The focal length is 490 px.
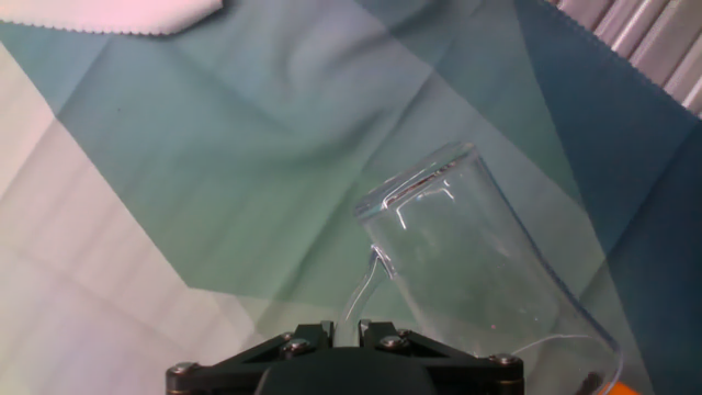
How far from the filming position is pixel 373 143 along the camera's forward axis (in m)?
0.41

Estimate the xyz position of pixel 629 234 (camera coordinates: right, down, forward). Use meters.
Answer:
(0.234, 0.035, 0.424)

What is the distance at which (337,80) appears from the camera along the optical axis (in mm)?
413

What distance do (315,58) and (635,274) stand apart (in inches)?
12.88

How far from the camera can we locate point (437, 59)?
16.38 inches

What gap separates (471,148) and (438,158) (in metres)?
0.03

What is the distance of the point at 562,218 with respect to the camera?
0.42 meters

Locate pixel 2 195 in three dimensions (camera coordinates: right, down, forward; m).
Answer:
(-0.286, 0.002, 0.405)

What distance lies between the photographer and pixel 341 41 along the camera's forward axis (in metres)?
0.41

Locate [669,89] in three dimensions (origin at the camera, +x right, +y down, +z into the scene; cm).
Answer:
(27.0, -8.9, 42.7)

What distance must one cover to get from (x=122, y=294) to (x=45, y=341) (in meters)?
0.07

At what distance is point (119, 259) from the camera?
0.41 m

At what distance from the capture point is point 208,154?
41.0 centimetres

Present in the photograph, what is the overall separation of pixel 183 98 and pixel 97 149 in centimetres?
8.2

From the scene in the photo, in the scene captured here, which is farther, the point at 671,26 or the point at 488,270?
the point at 671,26

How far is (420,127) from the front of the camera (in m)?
0.42

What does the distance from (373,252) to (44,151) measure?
11.08 inches

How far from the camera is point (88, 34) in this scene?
406mm

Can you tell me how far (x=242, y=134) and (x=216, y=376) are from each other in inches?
12.13
